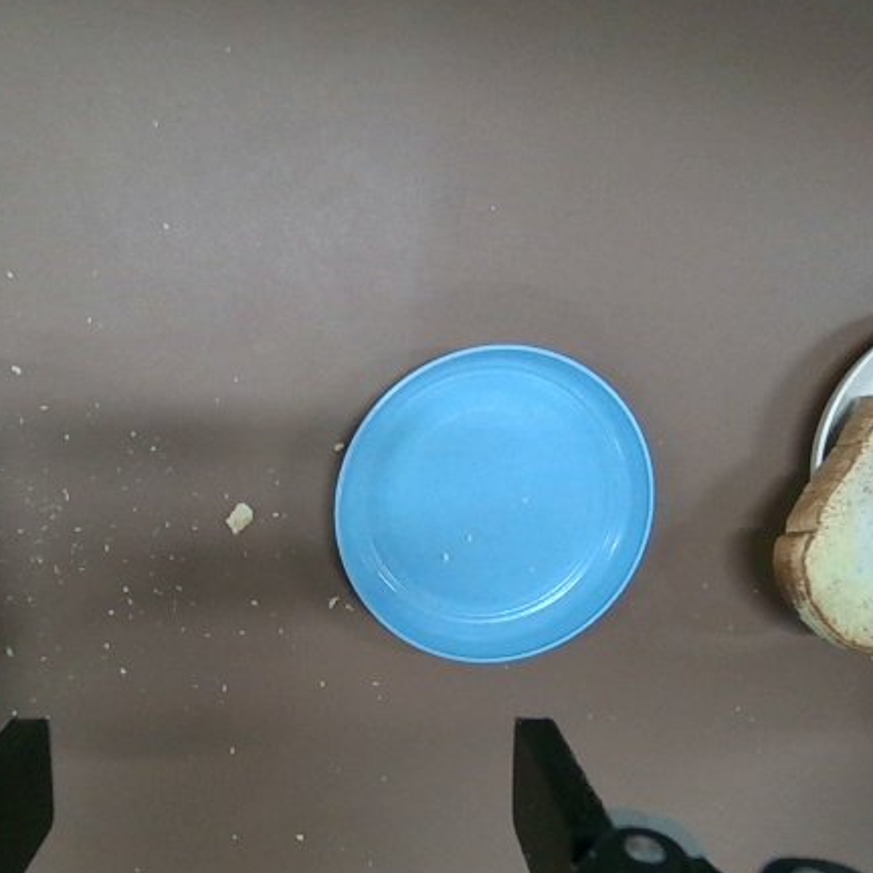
- For this image, determine the depth of the plate @ column 496, row 486. Tell me briefly.
- Looking through the camera, the plate @ column 496, row 486 is about 488 millimeters away.
- width of the plate @ column 496, row 486? Tell me briefly.
- The physical width of the plate @ column 496, row 486 comes out to 196 millimeters.
